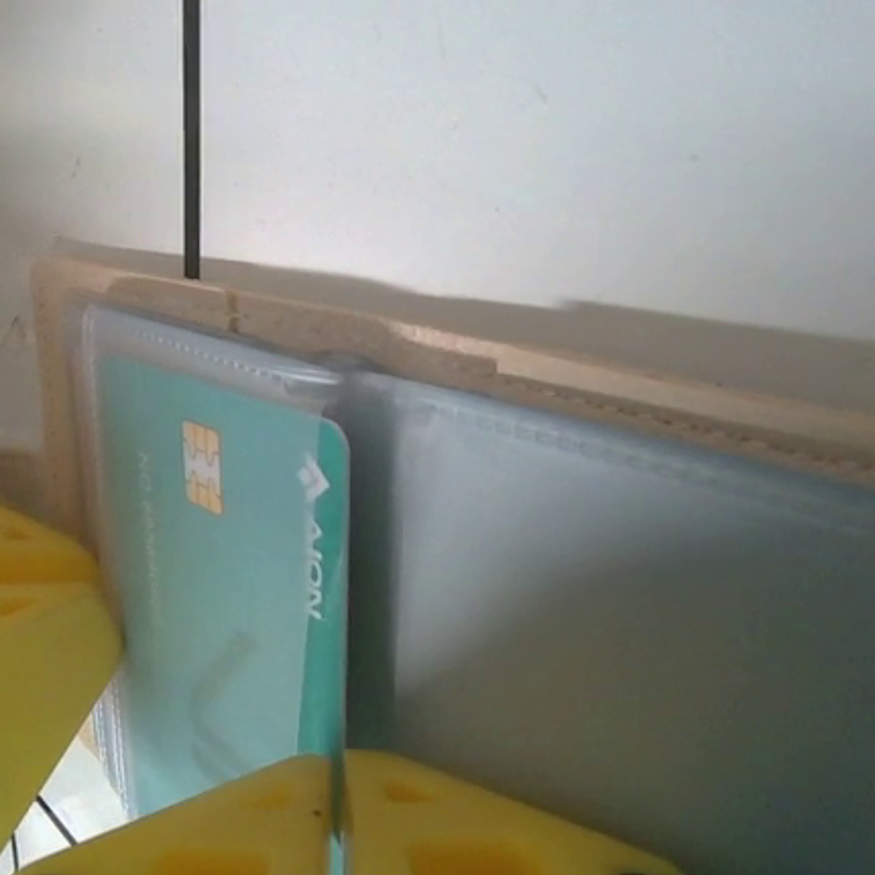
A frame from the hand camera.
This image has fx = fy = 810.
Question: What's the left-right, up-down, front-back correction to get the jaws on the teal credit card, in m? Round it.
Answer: 0.01 m to the left, 0.03 m up and 0.02 m forward in the gripper frame.

